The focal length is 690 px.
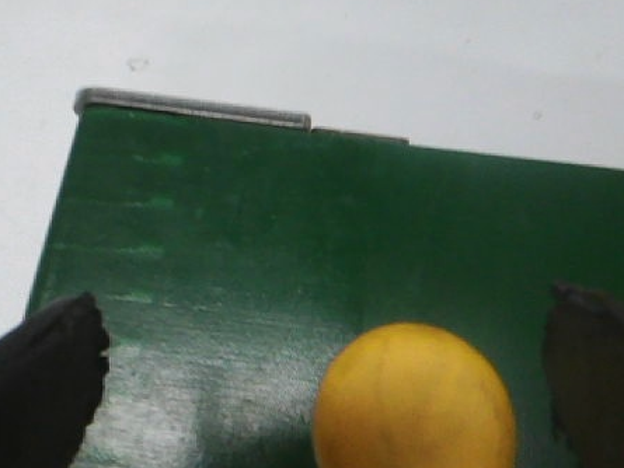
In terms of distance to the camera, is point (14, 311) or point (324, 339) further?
point (14, 311)

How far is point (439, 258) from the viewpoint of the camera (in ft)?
0.697

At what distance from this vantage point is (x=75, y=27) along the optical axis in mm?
310

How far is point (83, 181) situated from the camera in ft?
0.717

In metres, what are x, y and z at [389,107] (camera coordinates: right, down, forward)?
(0.034, -0.056, 0.300)

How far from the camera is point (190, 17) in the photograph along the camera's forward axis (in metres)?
0.313

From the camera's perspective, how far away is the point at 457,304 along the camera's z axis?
0.685 ft

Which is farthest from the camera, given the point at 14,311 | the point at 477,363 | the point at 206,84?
the point at 206,84

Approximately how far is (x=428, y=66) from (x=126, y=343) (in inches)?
7.13

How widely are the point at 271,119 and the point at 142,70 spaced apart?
10.9 centimetres

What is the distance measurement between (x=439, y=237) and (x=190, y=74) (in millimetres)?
149

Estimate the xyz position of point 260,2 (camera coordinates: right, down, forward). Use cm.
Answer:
(-2.4, -10.9, 31.5)

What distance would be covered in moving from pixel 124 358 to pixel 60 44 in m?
0.169

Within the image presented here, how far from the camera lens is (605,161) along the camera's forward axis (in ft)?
0.954

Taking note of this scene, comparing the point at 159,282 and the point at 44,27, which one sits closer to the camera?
the point at 159,282

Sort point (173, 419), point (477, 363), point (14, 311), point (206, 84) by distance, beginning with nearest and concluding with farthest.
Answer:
point (477, 363) < point (173, 419) < point (14, 311) < point (206, 84)

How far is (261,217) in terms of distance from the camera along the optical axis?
0.216 meters

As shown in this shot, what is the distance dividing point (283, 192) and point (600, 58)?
0.178 metres

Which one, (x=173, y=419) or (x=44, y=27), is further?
(x=44, y=27)

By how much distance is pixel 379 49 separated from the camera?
0.308 meters

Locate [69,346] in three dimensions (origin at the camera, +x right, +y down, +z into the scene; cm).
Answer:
(-3.5, 1.6, 10.1)

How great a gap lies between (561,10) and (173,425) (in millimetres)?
249

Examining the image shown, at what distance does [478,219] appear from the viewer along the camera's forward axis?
0.215 meters
